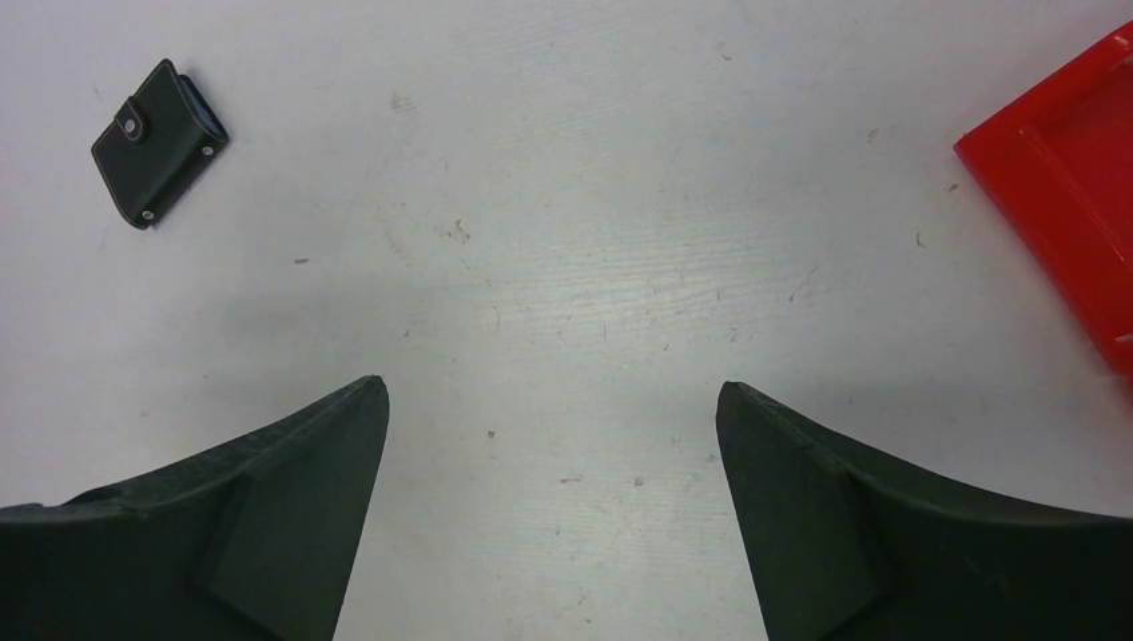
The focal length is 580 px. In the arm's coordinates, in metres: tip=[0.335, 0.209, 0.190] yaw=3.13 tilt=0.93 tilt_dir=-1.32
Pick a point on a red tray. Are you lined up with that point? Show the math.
Red tray: pixel (1048, 152)
Where the gripper would land if lowered vertically: (665, 356)
Offset right in the picture: about 0.163 m
Offset up in the picture: about 0.088 m
Picture right, in the arm's axes = (cos(yaw), sin(yaw)) = (cos(3.13), sin(3.13)) = (-1.000, 0.012)
Picture up, in the arm's axes = (-sin(yaw), cos(yaw)) = (-0.012, -1.000)
Move = offset right * picture right + offset up * picture up = 0.163 * (-1.000, 0.012) + 0.088 * (-0.012, -1.000) = (-0.164, -0.086) m
Goal = tip + move = (0.335, 0.209) + (-0.164, -0.086) = (0.171, 0.123) m
Distance to move = sqrt((-0.164)^2 + (-0.086)^2) = 0.185 m
Lined up (within 0.02 m)? 0.185 >= 0.02, so no
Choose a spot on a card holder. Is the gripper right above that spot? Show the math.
Card holder: pixel (159, 146)
Where the gripper would land if lowered vertically: (665, 356)
Offset right in the picture: about -0.368 m
Offset up in the picture: about 0.152 m
Picture right, in the arm's axes = (cos(yaw), sin(yaw)) = (cos(3.13), sin(3.13)) = (-1.000, 0.012)
Picture up, in the arm's axes = (-sin(yaw), cos(yaw)) = (-0.012, -1.000)
Move = offset right * picture right + offset up * picture up = -0.368 * (-1.000, 0.012) + 0.152 * (-0.012, -1.000) = (0.366, -0.156) m
Goal = tip + move = (0.335, 0.209) + (0.366, -0.156) = (0.701, 0.053) m
Distance to move = sqrt(0.366^2 + (-0.156)^2) = 0.398 m
Lined up (within 0.02 m)? 0.398 >= 0.02, so no
